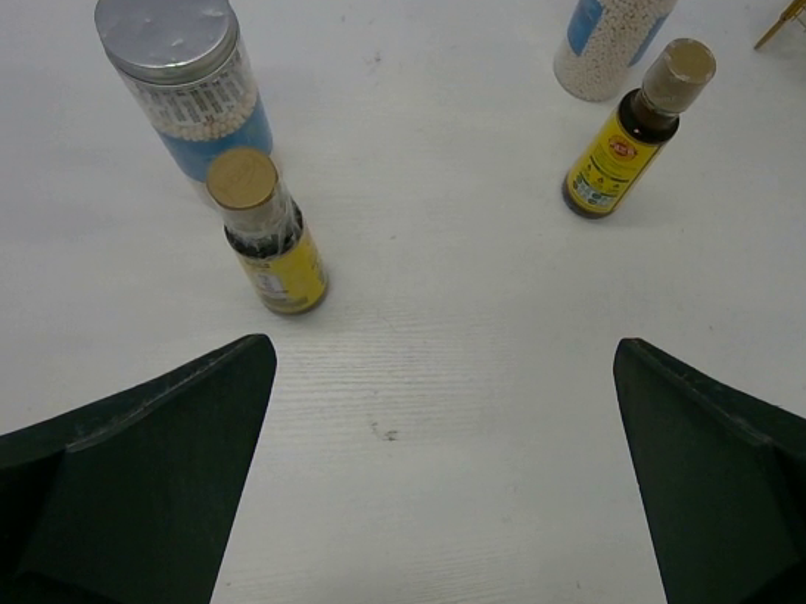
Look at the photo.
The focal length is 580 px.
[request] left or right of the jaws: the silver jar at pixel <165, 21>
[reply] Left, I think.
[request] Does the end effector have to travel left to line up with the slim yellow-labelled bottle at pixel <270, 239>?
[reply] Yes
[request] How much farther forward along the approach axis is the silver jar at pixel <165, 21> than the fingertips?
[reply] Looks like 16.3 centimeters.
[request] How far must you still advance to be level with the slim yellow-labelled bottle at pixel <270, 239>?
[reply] 9.9 centimeters from the fingertips.
